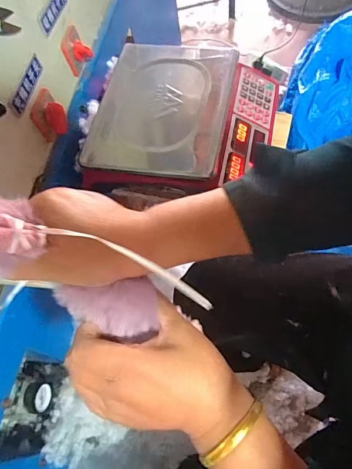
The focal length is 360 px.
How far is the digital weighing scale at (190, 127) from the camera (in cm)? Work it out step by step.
Opposite edges: (91, 119), (275, 119)
Real size ≈ 35.0 cm
Size in the image = 275 - 91 = 184 px
Depth = focal length × real size / size in the image = 360 × 35.0 / 184 = 68.5 cm
